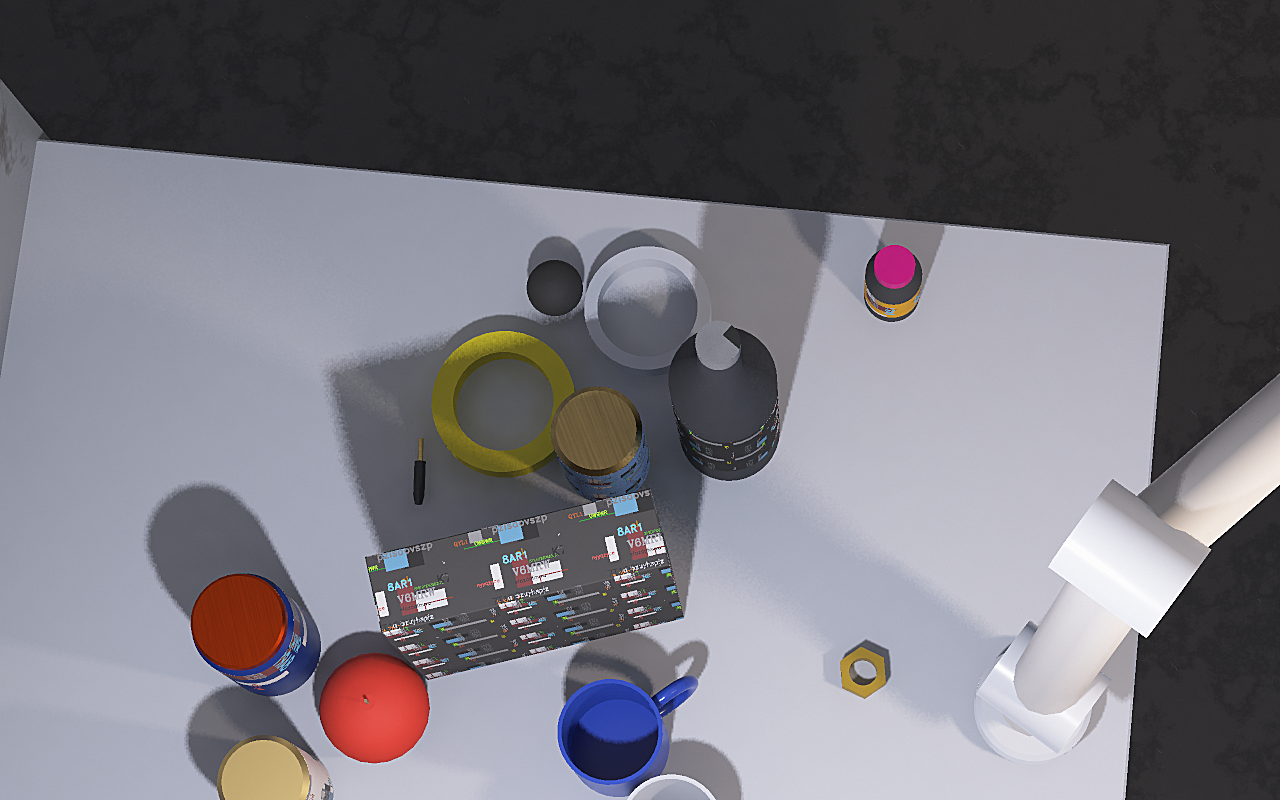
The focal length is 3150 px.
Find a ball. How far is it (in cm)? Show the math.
Position in the image: (554, 288)
Edges: (527, 288), (582, 288)
Apparent size = 582 - 527 = 55 px
Real size ~ 4.1 cm
Depth = focal length * real size / apparent size = 3150 * 4.1 / 55 = 234.8 cm
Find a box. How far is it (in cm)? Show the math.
Position in the image: (526, 586)
Edges: (379, 622), (667, 553)
Apparent size = sqrt((667 - 379)**2 + (622 - 553)**2) = 296 px
Real size ~ 19.7 cm
Depth = focal length * real size / apparent size = 3150 * 19.7 / 296 = 209.6 cm
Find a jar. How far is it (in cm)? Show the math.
Position in the image: (255, 634)
Edges: (221, 672), (288, 597)
Apparent size = sqrt((288 - 221)**2 + (672 - 597)**2) = 101 px
Real size ~ 7.0 cm
Depth = focal length * real size / apparent size = 3150 * 7.0 / 101 = 218.3 cm
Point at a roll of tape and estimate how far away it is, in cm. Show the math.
Position in the image: (619, 269)
Edges: (603, 357), (685, 258)
Apparent size = sqrt((685 - 603)**2 + (357 - 258)**2) = 129 px
Real size ~ 9.8 cm
Depth = focal length * real size / apparent size = 3150 * 9.8 / 129 = 239.3 cm
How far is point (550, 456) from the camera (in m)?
2.37
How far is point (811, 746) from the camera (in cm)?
232.6
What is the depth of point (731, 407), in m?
2.17
